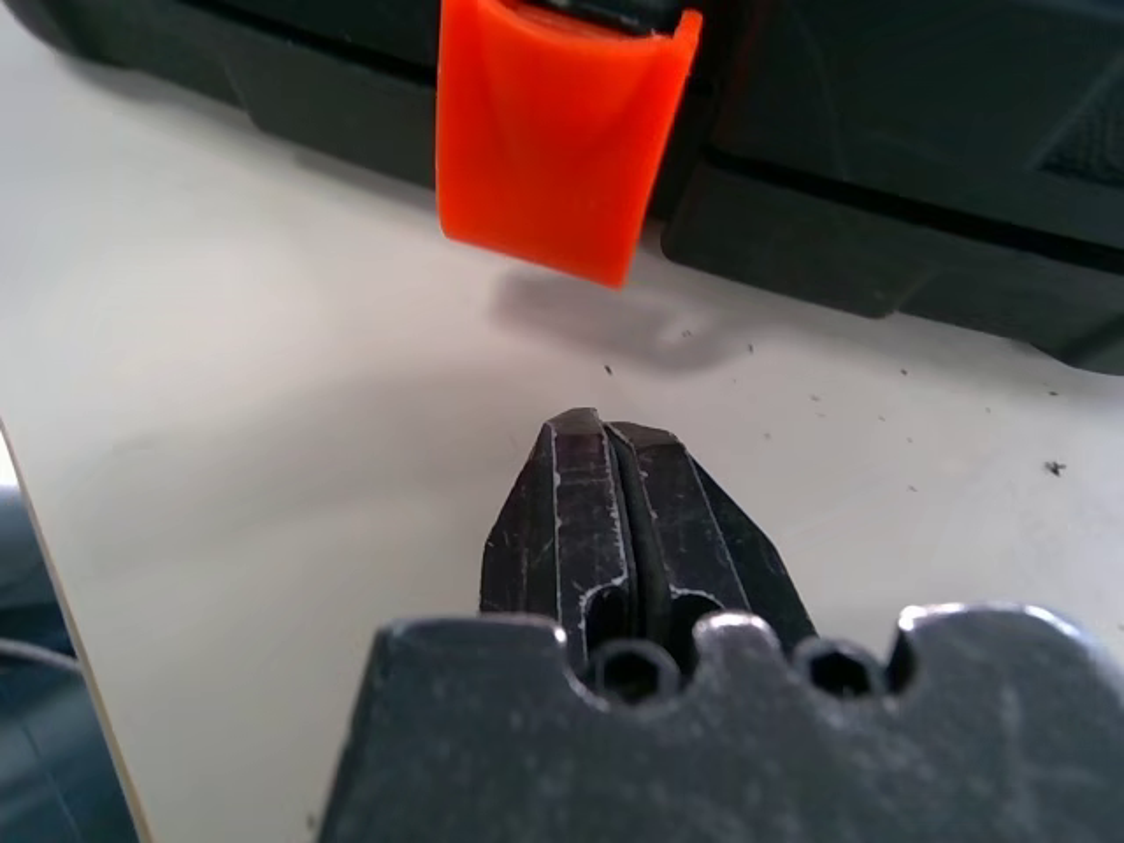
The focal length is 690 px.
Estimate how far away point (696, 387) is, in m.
0.127
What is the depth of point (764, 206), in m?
0.105
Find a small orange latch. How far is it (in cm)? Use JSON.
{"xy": [555, 104], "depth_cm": 7.8}
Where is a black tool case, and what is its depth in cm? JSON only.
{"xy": [875, 157], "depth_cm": 9.2}
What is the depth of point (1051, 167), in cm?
8.7
